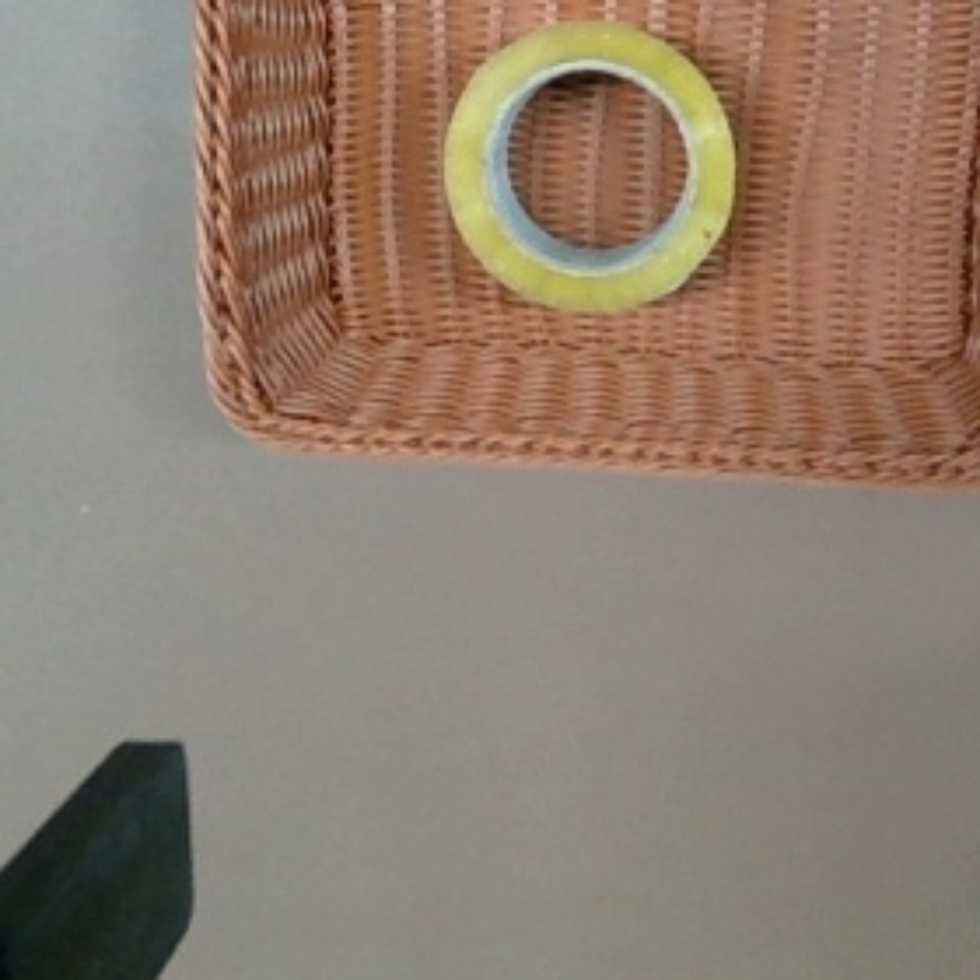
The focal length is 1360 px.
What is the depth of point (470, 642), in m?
0.611
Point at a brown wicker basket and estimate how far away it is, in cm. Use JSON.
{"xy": [894, 1], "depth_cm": 55.7}
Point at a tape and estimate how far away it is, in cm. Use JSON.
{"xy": [561, 274], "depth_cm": 53.7}
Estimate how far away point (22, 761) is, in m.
0.624
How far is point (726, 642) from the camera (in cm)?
60.9
